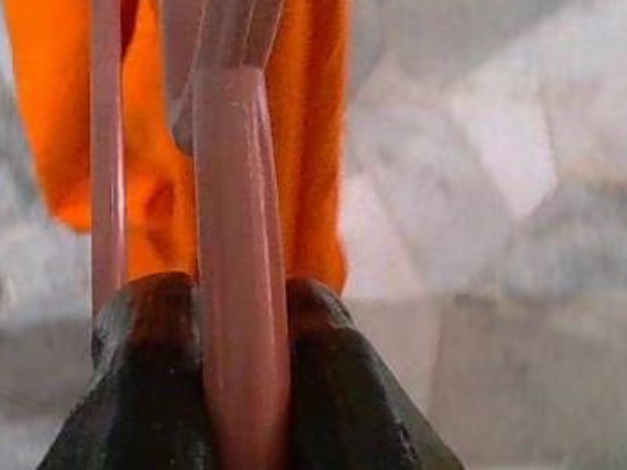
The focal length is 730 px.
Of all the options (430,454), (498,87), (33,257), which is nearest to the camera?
(430,454)

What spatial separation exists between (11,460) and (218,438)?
2.253ft

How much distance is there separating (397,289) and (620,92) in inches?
14.63

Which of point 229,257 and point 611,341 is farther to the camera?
point 611,341

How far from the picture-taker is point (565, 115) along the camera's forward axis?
35.50 inches

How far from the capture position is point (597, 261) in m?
0.847

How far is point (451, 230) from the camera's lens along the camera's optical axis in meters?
0.828

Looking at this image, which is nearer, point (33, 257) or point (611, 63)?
point (33, 257)

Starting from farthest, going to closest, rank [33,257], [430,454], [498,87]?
[498,87], [33,257], [430,454]

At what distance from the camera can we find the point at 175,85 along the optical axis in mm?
81

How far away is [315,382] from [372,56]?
850 millimetres

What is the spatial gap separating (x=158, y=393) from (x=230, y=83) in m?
0.031

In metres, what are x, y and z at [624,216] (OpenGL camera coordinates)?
(0.342, 0.019, -0.871)

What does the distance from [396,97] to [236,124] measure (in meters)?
0.820

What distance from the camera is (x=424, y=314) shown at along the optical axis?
78.9 cm

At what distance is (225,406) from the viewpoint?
2.50 inches

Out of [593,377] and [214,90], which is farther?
[593,377]

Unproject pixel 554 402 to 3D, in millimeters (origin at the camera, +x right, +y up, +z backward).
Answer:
(246, -175, -783)

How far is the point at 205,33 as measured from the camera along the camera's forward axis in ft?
0.238

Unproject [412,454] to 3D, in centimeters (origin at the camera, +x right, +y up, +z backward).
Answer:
(0.8, -1.8, -6.0)

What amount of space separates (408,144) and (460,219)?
103 millimetres

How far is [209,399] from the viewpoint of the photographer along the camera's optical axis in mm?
65

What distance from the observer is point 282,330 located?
6.9 cm
